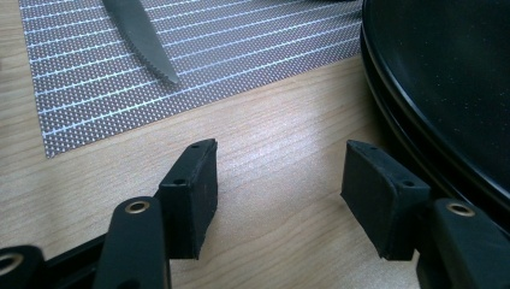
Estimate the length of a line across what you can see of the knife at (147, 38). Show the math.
Actual size ≈ 1.8 cm
Opposite edges: (130, 48), (157, 33)
Apparent size = √((157 - 130)² + (48 - 33)²) = 31 px
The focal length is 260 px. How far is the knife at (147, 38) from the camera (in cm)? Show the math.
Distance = focal length · actual size / apparent size = 260 · 1.8 / 31 = 15.1 cm
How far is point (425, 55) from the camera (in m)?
0.14
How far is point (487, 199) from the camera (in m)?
0.08
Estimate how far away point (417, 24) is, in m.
0.15
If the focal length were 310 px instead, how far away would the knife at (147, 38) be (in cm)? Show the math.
Distance = focal length · actual size / apparent size = 310 · 1.8 / 31 = 18.0 cm
